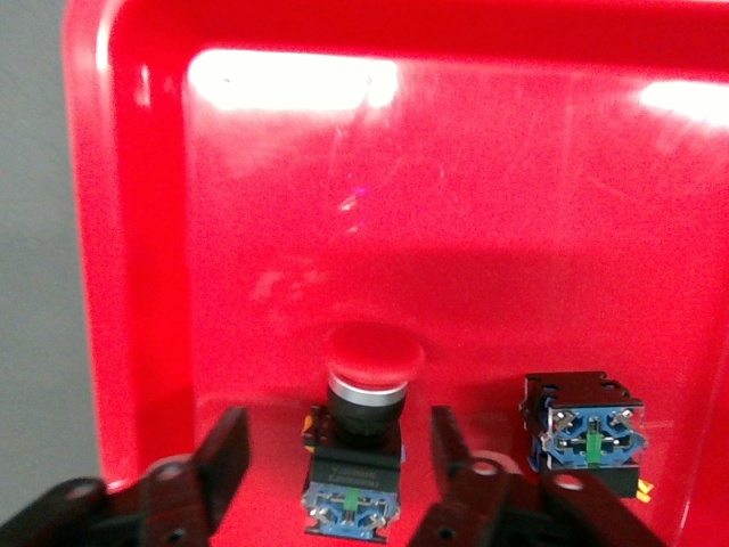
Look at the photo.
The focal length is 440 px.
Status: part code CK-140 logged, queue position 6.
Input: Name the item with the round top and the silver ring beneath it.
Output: A push button switch
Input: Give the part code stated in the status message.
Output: CK-140
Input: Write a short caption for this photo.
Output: Gripper over switch parts in a tray
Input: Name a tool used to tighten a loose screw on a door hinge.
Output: A screwdriver
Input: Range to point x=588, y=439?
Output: Roughly 15.6 cm
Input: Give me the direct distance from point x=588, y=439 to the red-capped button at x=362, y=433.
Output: Roughly 8.1 cm
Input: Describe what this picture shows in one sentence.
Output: Two black gripper fingers reach into a shiny red tray holding a red-topped push button and a separate black and blue switch block.
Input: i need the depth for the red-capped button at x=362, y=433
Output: Roughly 16.1 cm
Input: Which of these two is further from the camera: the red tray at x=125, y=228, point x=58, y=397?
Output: Point x=58, y=397
